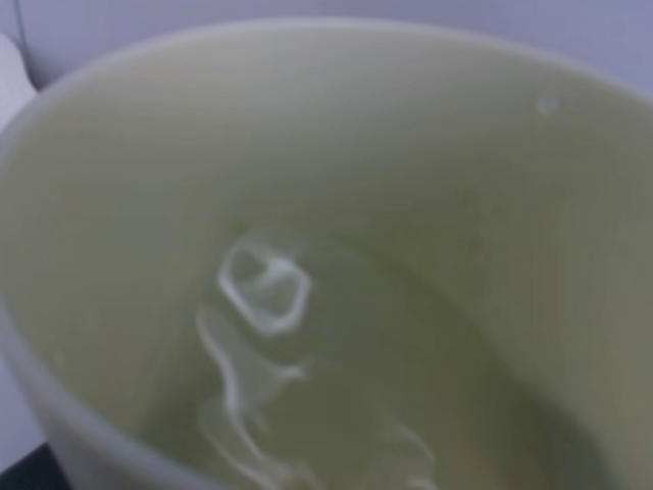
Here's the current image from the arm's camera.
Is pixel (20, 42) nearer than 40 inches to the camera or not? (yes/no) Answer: Yes.
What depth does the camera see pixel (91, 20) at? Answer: Approximately 16.5 inches.
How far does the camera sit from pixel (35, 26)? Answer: Approximately 17.1 inches.
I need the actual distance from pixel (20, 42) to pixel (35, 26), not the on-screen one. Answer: Approximately 0.6 inches.
